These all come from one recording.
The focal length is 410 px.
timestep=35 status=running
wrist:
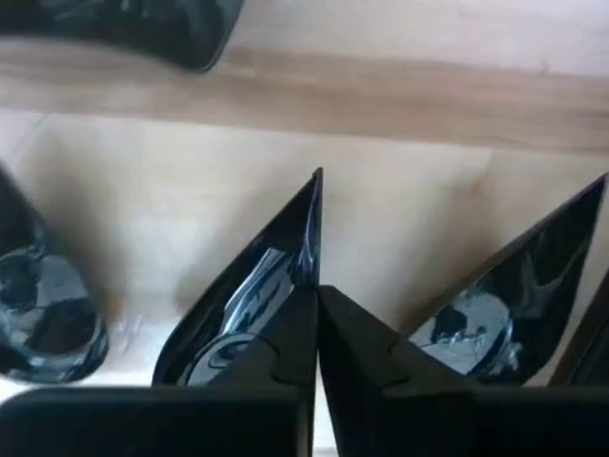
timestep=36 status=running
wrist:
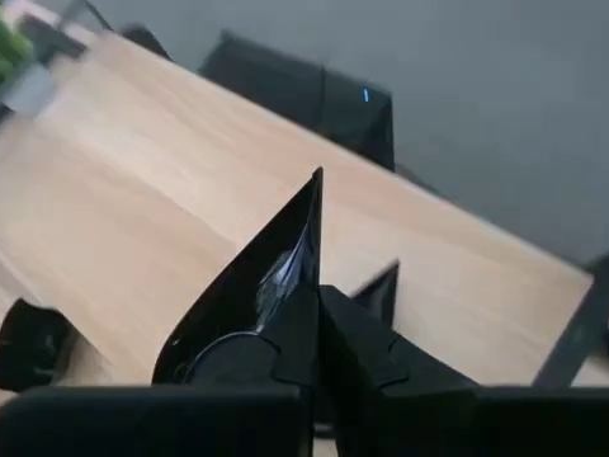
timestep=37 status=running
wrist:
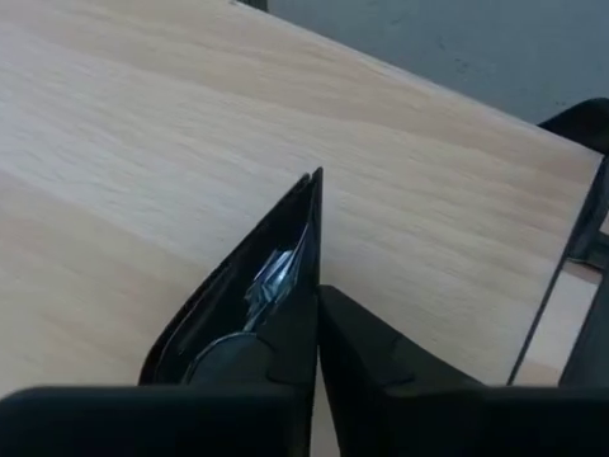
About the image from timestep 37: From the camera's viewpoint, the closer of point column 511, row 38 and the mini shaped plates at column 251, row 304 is the mini shaped plates at column 251, row 304.
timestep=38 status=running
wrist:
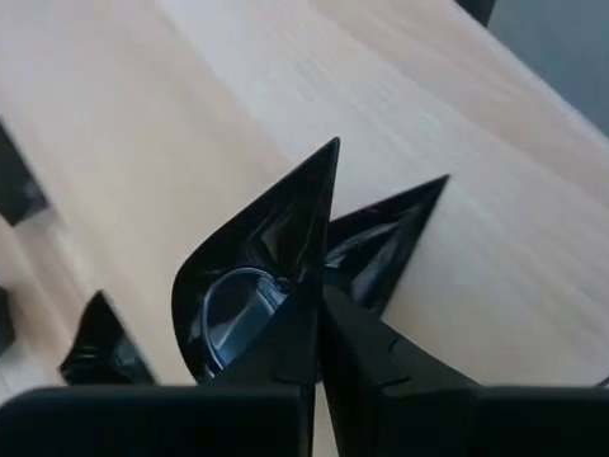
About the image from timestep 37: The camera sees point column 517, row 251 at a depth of 14 centimetres.
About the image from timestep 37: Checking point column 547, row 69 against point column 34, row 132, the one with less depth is point column 34, row 132.
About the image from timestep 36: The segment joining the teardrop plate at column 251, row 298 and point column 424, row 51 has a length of 128 centimetres.
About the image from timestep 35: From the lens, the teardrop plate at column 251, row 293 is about 11 centimetres away.
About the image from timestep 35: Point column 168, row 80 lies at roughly 10 centimetres from the camera.
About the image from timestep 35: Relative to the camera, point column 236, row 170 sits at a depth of 12 centimetres.
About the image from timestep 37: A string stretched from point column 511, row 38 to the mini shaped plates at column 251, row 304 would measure 129 centimetres.
